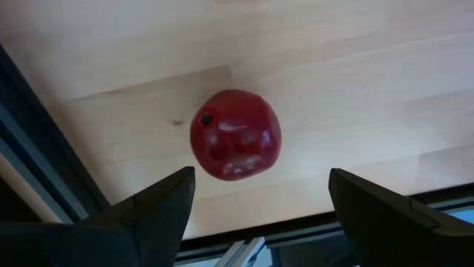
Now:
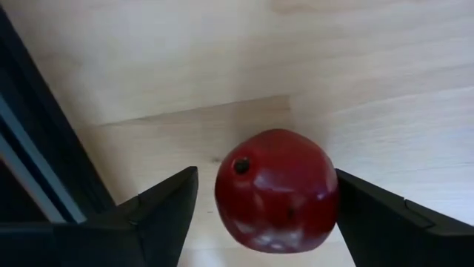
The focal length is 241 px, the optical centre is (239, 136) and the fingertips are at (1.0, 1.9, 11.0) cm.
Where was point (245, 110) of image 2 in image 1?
[195, 79]
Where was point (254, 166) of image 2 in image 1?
[216, 117]
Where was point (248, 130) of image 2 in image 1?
[199, 95]
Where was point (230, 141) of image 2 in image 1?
[186, 105]
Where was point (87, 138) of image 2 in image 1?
[60, 115]
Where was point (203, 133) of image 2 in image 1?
[162, 100]
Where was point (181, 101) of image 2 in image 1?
[141, 74]
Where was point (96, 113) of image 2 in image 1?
[66, 90]
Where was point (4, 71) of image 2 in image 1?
out of view
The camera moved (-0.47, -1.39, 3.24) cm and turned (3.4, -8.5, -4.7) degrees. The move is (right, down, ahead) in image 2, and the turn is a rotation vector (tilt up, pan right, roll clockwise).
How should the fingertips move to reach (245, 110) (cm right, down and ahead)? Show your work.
Match in image 1: (195, 79)
Lens distortion: small
Without the rotation = (195, 79) rotated by (-3.4, 8.5, 4.7) degrees = (236, 93)
Disparity in y = 93 − 110 = -17 px
Pixels from centre = 93 − 136 = -43 px
Depth = (focal length × move down − pixels from centre × move ahead) ÷ disparity = (241 × (-1.39) − (-43) × 3.24) ÷ (-17) = (-334.99 − (-139.32)) ÷ (-17) = -195.67 ÷ (-17) = 11.5 cm
Right of the camera = (x − centre x) × depth ÷ focal length = (245 − 239) × 11.5 ÷ 241 = 0.3 cm
Down from the camera = (y − centre y) × depth ÷ focal length = (110 − 136) × 11.5 ÷ 241 = -1.2 cm
Offset = (right, down, depth) − fingertips = (0.3, -1.2, 11.5) − (1.0, 1.9, 11.0) = (-0.7, -3.1, 0.5) cm
Would the fingertips close on that exact spot? no
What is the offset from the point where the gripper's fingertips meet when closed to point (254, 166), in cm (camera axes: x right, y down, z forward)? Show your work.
Match in image 1: (216, 117)
Lens distortion: small
Without the rotation = (216, 117) rotated by (-3.4, 8.5, 4.7) degrees = (253, 131)
Disparity in y = 131 − 166 = -35 px
Pixels from centre = 131 − 136 = -5 px
Depth = (focal length × move down − pixels from centre × move ahead) ÷ disparity = (241 × (-1.39) − (-5) × 3.24) ÷ (-35) = (-334.99 − (-16.2)) ÷ (-35) = -318.79 ÷ (-35) = 9.1 cm
Right of the camera = (x − centre x) × depth ÷ focal length = (254 − 239) × 9.1 ÷ 241 = 0.6 cm
Down from the camera = (y − centre y) × depth ÷ focal length = (166 − 136) × 9.1 ÷ 241 = 1.1 cm
Offset = (right, down, depth) − fingertips = (0.6, 1.1, 9.1) − (1.0, 1.9, 11.0) = (-0.4, -0.8, -1.9) cm
Would the fingertips close on that exact spot? maybe
